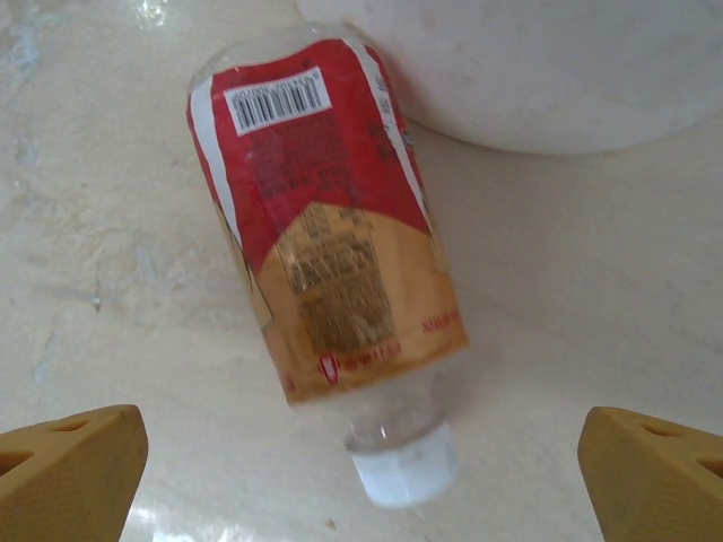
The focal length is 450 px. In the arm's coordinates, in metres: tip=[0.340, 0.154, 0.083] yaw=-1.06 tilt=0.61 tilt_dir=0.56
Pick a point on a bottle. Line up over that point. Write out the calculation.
Bottle: pixel (302, 140)
Spot straight below the gripper: (366, 407)
Offset right in the picture ~ -0.016 m
Offset up in the picture ~ 0.068 m
Picture right, in the arm's axes = (cos(yaw), sin(yaw)) = (cos(-1.06), sin(-1.06)) = (0.489, -0.872)
Picture up, in the arm's axes = (-sin(yaw), cos(yaw)) = (0.872, 0.489)
Move = offset right * picture right + offset up * picture up = -0.016 * (0.489, -0.872) + 0.068 * (0.872, 0.489) = (0.051, 0.047) m
Goal = tip + move = (0.340, 0.154) + (0.051, 0.047) = (0.391, 0.201) m
Length of the move = sqrt(0.051**2 + 0.047**2) = 0.069 m
Lined up before the move (within 0.02 m)? 0.069 >= 0.02, so no
